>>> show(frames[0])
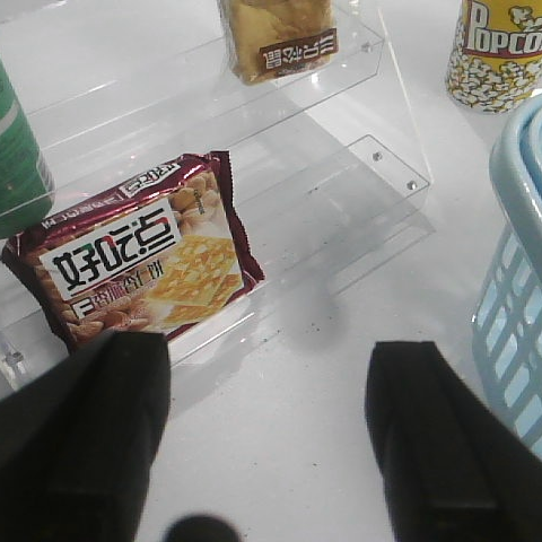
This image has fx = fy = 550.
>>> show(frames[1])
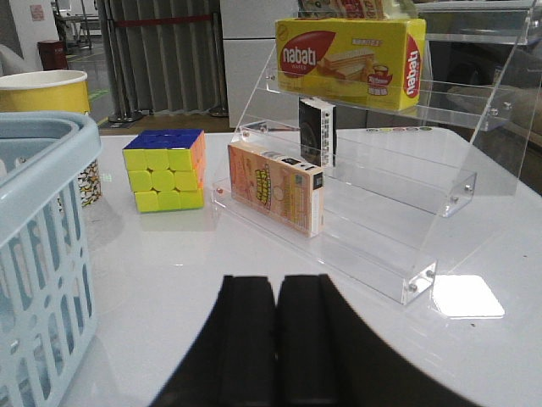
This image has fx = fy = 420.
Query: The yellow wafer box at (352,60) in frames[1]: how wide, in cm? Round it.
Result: The estimated width of the yellow wafer box at (352,60) in frames[1] is 9 cm.
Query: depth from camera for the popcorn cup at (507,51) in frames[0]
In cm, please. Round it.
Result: The popcorn cup at (507,51) in frames[0] appears at a camera distance of 51 cm.
